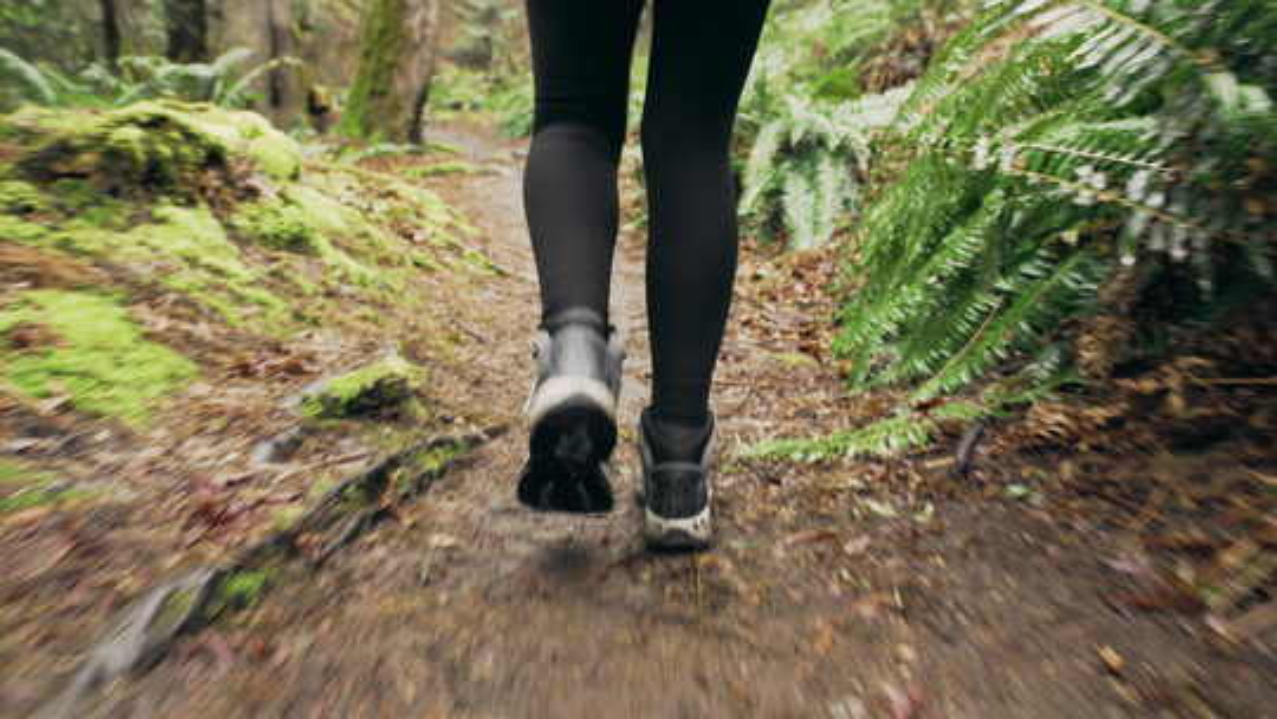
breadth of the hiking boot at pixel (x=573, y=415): 0.099 m
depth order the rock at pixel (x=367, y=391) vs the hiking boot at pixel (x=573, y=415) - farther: the rock
